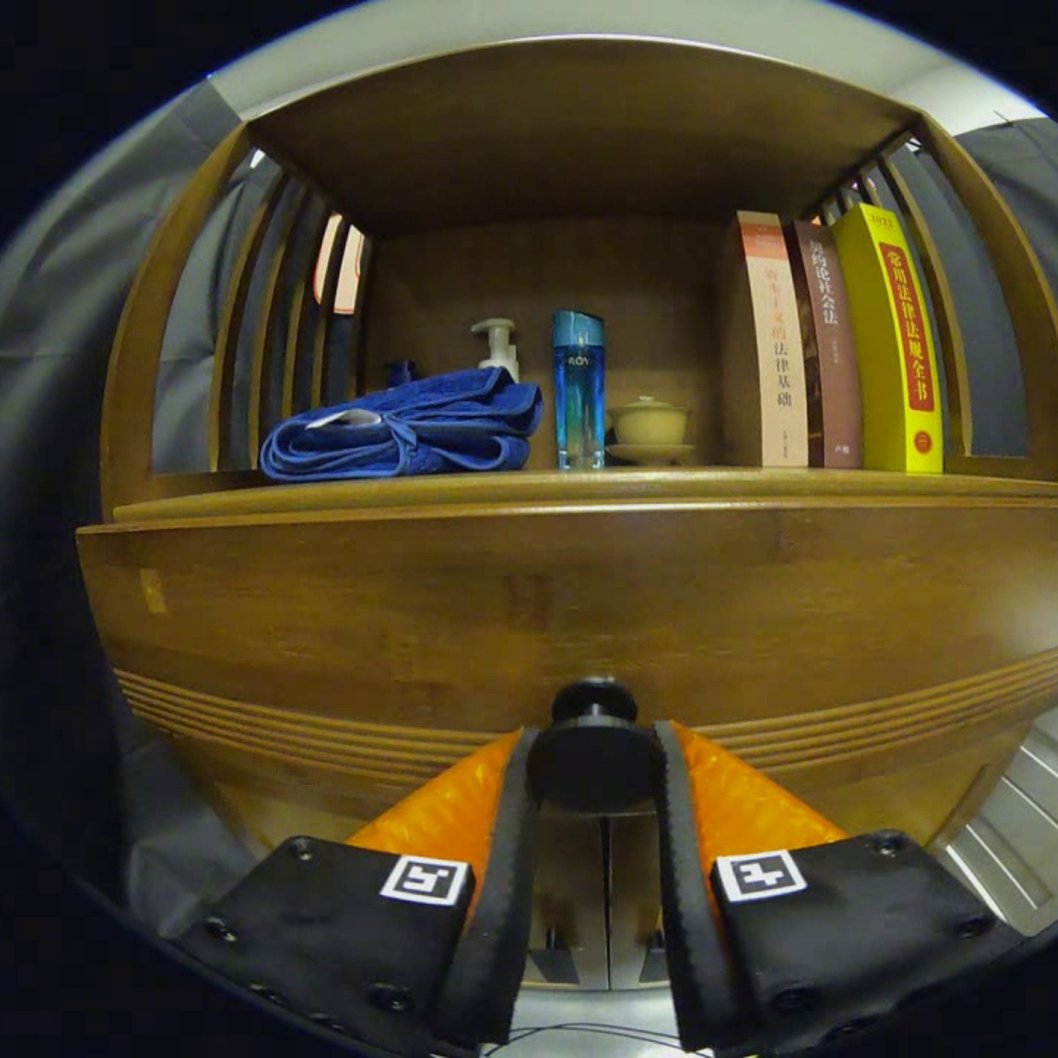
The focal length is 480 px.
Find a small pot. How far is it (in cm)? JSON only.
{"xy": [647, 423], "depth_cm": 44.6}
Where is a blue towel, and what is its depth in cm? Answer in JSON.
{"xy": [444, 423], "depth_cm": 27.1}
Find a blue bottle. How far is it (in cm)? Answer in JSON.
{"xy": [575, 328], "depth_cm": 44.3}
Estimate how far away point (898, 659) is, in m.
0.18
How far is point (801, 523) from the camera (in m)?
0.17
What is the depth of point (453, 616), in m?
0.17
